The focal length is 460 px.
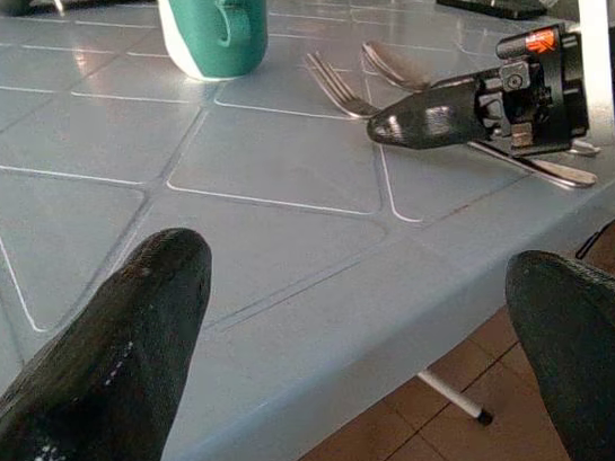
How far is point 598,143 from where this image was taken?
0.201 metres

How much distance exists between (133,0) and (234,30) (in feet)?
1.320

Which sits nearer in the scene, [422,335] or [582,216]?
[422,335]

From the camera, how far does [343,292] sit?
0.163 m

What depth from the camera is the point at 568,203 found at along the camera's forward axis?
210mm

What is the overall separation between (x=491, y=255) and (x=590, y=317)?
11.3cm

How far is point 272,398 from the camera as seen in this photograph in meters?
0.128

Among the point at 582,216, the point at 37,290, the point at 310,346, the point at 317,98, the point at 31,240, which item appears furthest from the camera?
the point at 317,98

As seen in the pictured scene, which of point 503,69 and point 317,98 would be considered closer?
point 503,69

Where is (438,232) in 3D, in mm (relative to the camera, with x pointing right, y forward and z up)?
(56, 192, -1)

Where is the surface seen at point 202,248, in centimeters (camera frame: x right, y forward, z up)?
(-2.2, 9.6, -0.4)

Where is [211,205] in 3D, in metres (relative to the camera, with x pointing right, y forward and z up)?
(-0.043, 0.208, 0.011)

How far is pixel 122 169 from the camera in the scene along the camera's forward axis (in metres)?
0.235

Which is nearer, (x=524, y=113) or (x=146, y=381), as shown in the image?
(x=146, y=381)

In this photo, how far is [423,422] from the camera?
2.958ft

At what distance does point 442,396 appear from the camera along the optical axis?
3.086ft

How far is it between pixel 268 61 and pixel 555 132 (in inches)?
10.17

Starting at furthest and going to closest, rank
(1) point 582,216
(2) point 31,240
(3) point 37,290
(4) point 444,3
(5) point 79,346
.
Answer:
(4) point 444,3 > (1) point 582,216 > (2) point 31,240 > (3) point 37,290 > (5) point 79,346

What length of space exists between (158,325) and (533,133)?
19.6 centimetres

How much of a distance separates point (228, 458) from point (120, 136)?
0.678 ft

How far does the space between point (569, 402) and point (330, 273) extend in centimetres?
10.3

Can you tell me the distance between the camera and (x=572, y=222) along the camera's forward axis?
0.211 meters

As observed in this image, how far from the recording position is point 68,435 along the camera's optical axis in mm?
54
